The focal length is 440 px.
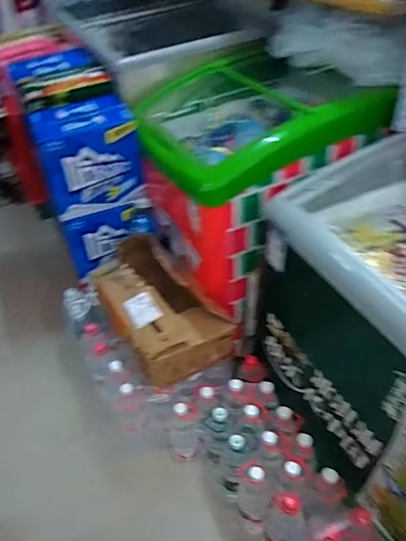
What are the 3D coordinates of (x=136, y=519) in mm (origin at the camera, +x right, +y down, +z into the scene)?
(-237, 891, 1495)

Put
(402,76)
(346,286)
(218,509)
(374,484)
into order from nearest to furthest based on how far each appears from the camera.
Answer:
(346,286)
(374,484)
(402,76)
(218,509)

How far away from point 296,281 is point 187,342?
1.140ft

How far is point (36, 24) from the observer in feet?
7.716

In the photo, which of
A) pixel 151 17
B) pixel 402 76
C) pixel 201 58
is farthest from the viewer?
pixel 151 17

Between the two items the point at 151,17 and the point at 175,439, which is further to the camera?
the point at 151,17

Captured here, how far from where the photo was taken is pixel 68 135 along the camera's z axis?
1.349 meters

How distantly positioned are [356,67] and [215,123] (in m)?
0.498

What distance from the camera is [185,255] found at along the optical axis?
1.410m

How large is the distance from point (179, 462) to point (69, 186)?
38.74 inches

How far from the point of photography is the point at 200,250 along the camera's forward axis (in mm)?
1275

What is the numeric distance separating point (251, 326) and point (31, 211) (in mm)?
1730

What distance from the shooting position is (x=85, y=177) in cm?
145.4

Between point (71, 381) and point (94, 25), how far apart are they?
4.690 feet

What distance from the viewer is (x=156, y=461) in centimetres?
149.2

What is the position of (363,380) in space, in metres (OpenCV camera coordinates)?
(0.403, 0.285, 1.157)

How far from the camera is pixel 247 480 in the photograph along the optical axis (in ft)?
3.664

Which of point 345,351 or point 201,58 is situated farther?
point 201,58

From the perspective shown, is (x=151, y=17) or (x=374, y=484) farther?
(x=151, y=17)

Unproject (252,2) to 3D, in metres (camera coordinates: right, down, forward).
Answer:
(0.178, -1.004, 1.814)

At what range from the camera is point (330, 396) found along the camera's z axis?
108.1cm

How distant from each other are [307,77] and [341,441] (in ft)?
3.573

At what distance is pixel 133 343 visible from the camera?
4.066ft
